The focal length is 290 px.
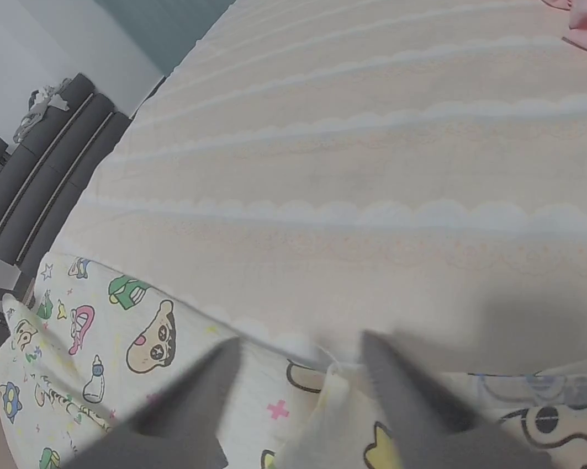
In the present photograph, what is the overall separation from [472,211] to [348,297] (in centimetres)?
7.4

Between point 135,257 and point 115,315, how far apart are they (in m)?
0.060

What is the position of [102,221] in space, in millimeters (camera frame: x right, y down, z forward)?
(-240, -10, 320)

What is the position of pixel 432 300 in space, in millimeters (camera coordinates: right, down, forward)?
(61, 30, 119)

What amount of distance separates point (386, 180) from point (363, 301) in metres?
0.070

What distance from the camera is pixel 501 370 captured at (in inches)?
3.67

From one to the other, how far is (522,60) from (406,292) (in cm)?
18.3

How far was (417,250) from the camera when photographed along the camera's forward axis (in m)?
0.132

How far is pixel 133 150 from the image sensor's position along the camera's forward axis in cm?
38.7

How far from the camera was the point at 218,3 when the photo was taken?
4.287 ft

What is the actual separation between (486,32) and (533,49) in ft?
0.147

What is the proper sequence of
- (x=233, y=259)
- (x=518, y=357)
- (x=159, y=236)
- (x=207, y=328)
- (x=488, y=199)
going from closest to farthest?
1. (x=518, y=357)
2. (x=488, y=199)
3. (x=207, y=328)
4. (x=233, y=259)
5. (x=159, y=236)

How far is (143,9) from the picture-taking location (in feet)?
4.466

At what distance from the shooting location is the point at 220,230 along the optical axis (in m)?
0.205

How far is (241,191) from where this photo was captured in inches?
8.45

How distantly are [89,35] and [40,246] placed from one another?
1358 millimetres

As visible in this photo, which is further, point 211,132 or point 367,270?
point 211,132

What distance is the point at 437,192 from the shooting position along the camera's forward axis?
0.458 feet

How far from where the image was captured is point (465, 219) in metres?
0.127

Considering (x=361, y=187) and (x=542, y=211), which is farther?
(x=361, y=187)

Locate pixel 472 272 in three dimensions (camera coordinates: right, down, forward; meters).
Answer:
(0.079, 0.019, 0.115)

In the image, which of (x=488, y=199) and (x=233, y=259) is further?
(x=233, y=259)

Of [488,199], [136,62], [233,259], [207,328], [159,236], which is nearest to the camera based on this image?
[488,199]
